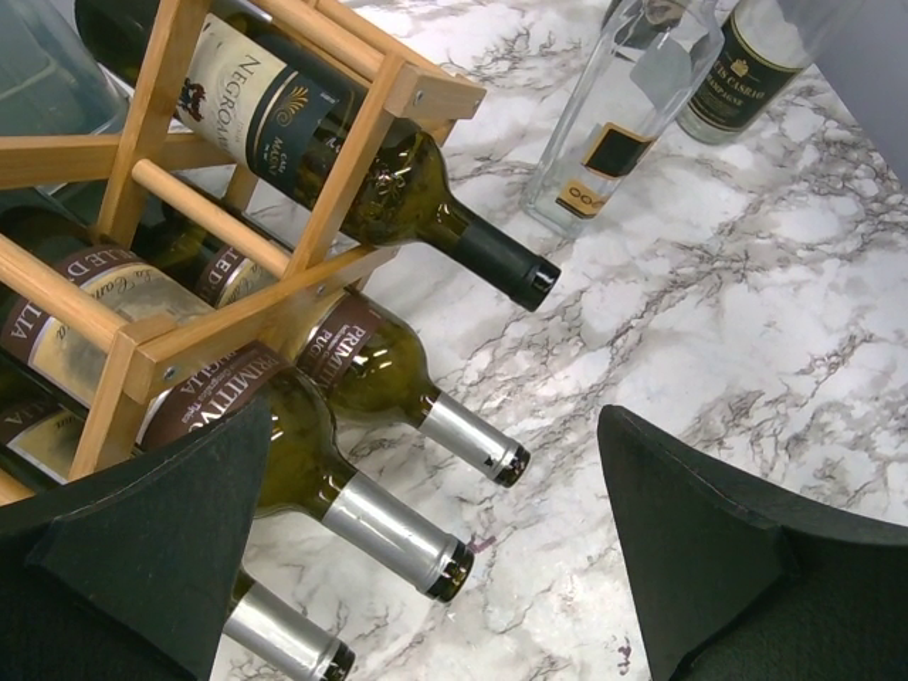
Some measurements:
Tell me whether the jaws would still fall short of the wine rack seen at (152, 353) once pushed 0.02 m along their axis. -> yep
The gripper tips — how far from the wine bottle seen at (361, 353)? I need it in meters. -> 0.18 m
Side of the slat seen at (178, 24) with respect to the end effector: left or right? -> left
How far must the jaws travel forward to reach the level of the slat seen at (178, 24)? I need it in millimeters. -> 192 mm
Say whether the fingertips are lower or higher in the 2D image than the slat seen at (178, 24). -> lower
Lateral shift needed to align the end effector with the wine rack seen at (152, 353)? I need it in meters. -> left: 0.09 m
